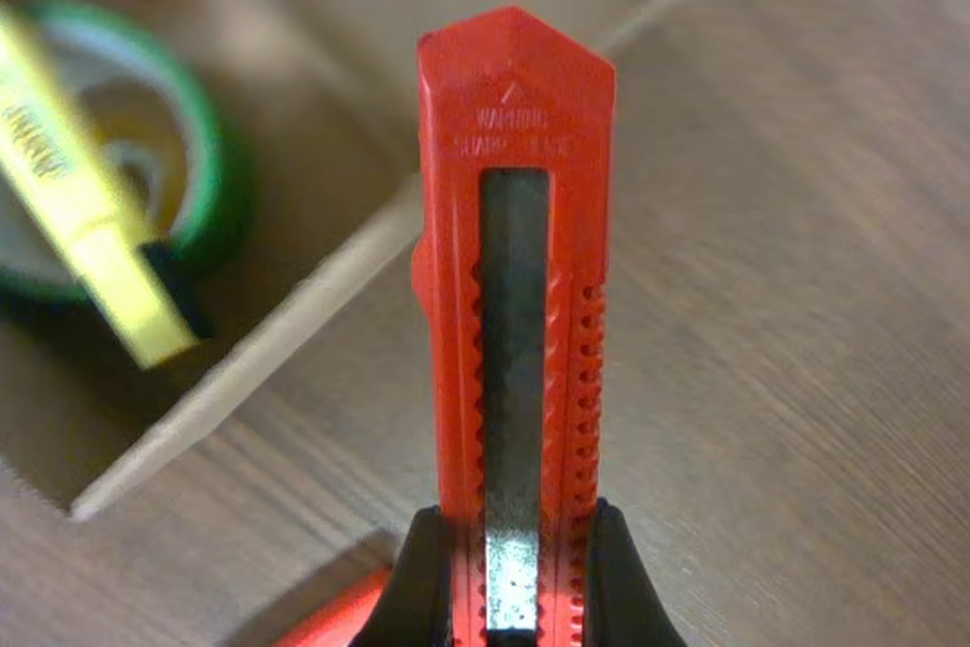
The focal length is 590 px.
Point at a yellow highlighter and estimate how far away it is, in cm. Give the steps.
Pixel: (20, 114)
Endpoints: (25, 202), (99, 156)
Size in pixels = sqrt((99 - 25)^2 + (202 - 156)^2) = 87 px
Actual size: about 2.4 cm
Depth = focal length * actual size / size in pixels = 590 * 2.4 / 87 = 16.3 cm
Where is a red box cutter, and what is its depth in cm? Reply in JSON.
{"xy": [520, 574], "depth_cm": 8.8}
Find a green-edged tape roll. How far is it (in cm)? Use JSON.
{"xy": [173, 146], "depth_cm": 23.3}
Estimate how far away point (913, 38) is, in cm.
29.2
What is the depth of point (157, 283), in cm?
17.4
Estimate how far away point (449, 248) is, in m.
0.075
